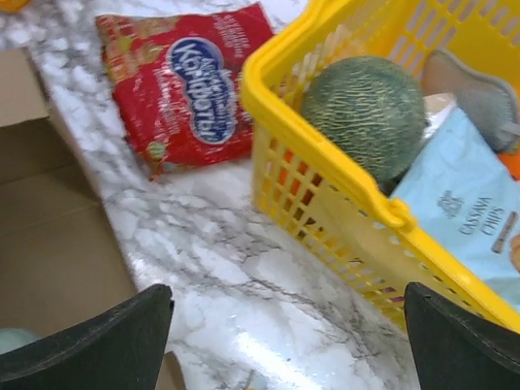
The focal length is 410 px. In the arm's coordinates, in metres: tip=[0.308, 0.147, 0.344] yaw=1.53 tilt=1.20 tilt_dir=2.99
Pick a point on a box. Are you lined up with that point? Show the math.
Box: pixel (49, 269)
Going straight down, the gripper lands at: (218, 345)
Gap right in the picture ≈ -0.181 m
Gap up in the picture ≈ 0.077 m
Picture right, in the arm's axes = (cos(yaw), sin(yaw)) = (cos(1.53), sin(1.53)) = (0.041, 0.999)
Picture up, in the arm's axes = (-sin(yaw), cos(yaw)) = (-0.999, 0.041)
Move = gap right × picture right + gap up × picture up = -0.181 × (0.041, 0.999) + 0.077 × (-0.999, 0.041) = (-0.084, -0.178) m
Goal = tip + move = (0.308, 0.147) + (-0.084, -0.178) = (0.224, -0.031) m
Length of the move = √((-0.084)² + (-0.178)²) = 0.197 m
Lined up (within 0.02 m)? 0.197 ≥ 0.02, so no
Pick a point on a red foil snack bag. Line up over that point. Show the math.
Red foil snack bag: pixel (172, 66)
Going straight down, the gripper lands at: (218, 345)
Gap right in the picture ≈ -0.073 m
Gap up in the picture ≈ 0.306 m
Picture right, in the arm's axes = (cos(yaw), sin(yaw)) = (cos(1.53), sin(1.53)) = (0.041, 0.999)
Picture up, in the arm's axes = (-sin(yaw), cos(yaw)) = (-0.999, 0.041)
Move = gap right × picture right + gap up × picture up = -0.073 × (0.041, 0.999) + 0.306 × (-0.999, 0.041) = (-0.309, -0.060) m
Goal = tip + move = (0.308, 0.147) + (-0.309, -0.060) = (-0.001, 0.087) m
Length of the move = √((-0.309)² + (-0.060)²) = 0.315 m
Lined up before the move (within 0.02 m)? 0.315 ≥ 0.02, so no
